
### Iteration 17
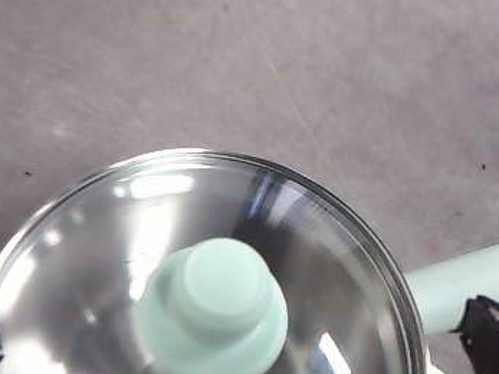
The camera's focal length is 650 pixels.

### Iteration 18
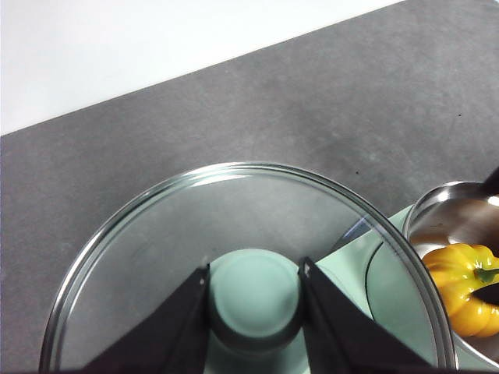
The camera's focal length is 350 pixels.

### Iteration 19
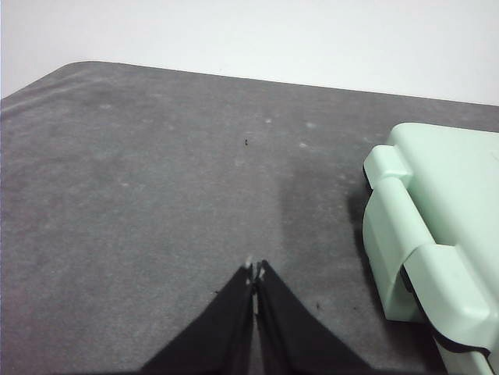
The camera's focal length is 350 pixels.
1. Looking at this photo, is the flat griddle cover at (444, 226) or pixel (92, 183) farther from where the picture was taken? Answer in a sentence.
Seen from the camera, of the flat griddle cover at (444, 226) and pixel (92, 183) the further one is pixel (92, 183).
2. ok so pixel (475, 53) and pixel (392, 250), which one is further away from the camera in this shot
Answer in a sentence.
Of pixel (475, 53) and pixel (392, 250), the camera is farther from pixel (475, 53).
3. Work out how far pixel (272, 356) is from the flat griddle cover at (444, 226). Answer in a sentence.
A string stretched from pixel (272, 356) to the flat griddle cover at (444, 226) would measure 0.168 meters.
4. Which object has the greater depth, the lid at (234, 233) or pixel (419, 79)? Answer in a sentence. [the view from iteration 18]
Of the lid at (234, 233) and pixel (419, 79), the camera is farther from pixel (419, 79).
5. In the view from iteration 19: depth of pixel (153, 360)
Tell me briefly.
Pixel (153, 360) lies at roughly 0.070 meters from the camera.
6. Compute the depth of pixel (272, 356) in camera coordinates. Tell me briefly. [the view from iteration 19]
Along the camera's viewing axis, pixel (272, 356) is 0.090 meters out.
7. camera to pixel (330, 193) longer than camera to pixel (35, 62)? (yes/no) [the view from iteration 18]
No.
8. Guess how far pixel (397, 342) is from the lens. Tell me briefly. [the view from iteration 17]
Measured from the camera, pixel (397, 342) is 0.239 meters away.
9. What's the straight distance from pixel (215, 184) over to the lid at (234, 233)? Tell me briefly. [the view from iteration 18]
Straight-line distance, pixel (215, 184) to the lid at (234, 233): 0.027 meters.
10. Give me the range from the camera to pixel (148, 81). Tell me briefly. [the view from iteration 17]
Measured from the camera, pixel (148, 81) is 0.485 meters away.
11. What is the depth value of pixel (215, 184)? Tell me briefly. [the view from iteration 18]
Pixel (215, 184) lies at roughly 0.173 meters from the camera.
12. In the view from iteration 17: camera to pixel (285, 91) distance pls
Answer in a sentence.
The estimated depth of pixel (285, 91) from the camera is 0.505 meters.
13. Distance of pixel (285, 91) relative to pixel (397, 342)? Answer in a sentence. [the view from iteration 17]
The actual distance between pixel (397, 342) and pixel (285, 91) is close to 0.297 meters.
